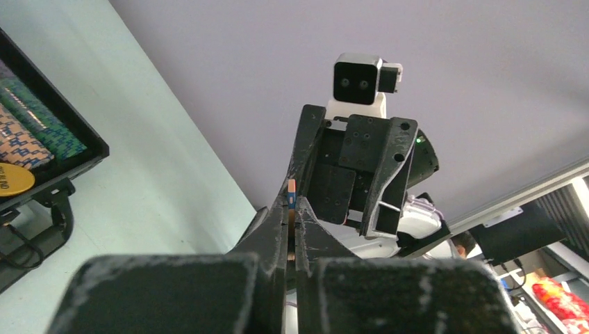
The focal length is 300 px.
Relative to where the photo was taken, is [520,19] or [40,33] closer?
[40,33]

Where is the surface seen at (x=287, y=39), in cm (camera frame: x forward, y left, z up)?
(73.0, 2.2, 31.3)

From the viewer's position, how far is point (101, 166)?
449 millimetres

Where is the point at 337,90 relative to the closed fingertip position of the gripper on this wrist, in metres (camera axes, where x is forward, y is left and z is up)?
(0.137, -0.041, 0.093)

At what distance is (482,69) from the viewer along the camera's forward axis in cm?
69.4

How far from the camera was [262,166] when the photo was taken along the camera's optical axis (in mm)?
838

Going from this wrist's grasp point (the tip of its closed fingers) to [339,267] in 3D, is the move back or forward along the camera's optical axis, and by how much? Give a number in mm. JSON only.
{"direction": "back", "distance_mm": 115}

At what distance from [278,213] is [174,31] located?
79.5 centimetres

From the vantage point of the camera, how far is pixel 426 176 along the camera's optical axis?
12.98 inches

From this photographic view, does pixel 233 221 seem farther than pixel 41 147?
Yes

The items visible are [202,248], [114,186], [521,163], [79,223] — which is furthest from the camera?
[521,163]

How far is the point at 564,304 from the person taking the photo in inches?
119.99

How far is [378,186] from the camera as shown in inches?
8.21

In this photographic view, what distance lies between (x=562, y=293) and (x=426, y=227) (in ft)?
12.805

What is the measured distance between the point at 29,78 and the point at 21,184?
15.6cm

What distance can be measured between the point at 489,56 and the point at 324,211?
0.664m

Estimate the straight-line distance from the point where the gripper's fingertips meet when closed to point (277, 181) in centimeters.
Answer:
70.0

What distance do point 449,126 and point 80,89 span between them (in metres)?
0.783

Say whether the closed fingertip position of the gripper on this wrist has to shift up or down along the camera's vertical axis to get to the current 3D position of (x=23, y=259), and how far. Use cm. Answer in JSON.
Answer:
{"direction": "down", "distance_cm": 7.0}

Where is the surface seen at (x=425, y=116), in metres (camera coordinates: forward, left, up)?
(0.743, -0.321, 0.127)

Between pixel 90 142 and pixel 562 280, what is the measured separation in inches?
181.10

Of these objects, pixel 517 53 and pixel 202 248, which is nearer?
pixel 202 248

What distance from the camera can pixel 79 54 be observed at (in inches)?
20.97

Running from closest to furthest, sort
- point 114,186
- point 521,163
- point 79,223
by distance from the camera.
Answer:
point 79,223, point 114,186, point 521,163

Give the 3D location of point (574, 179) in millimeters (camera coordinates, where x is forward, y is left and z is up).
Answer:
(734, -687, -29)

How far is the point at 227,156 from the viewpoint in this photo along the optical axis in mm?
835

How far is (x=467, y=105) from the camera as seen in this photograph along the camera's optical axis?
722 millimetres
